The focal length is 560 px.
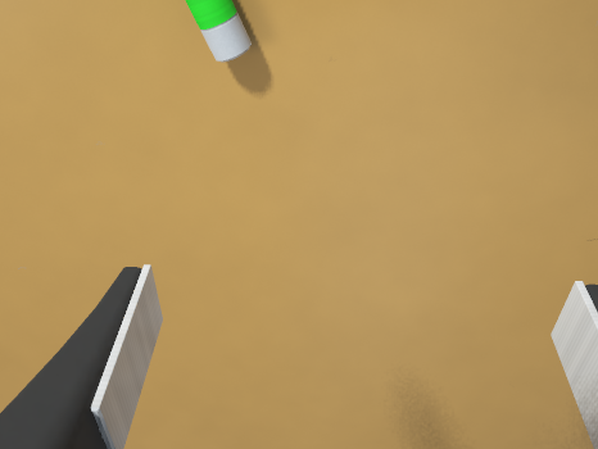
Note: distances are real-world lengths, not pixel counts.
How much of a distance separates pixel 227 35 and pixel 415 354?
214 millimetres

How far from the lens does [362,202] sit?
0.859 ft

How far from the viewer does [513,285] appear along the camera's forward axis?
0.955 ft

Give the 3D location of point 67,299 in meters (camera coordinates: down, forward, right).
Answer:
(0.041, 0.310, -0.127)

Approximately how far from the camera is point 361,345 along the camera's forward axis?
32.5cm

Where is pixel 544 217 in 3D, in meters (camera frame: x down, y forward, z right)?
(-0.003, 0.263, 0.116)

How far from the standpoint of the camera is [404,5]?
0.676ft

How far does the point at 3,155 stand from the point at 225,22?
0.416 feet

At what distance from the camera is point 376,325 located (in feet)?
1.030

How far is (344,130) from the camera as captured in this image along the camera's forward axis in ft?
0.784

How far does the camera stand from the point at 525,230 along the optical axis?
0.268 metres

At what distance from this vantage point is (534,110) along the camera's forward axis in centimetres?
23.0

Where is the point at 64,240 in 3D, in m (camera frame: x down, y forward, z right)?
(0.008, 0.284, -0.118)

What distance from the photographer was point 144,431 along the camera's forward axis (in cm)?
39.0
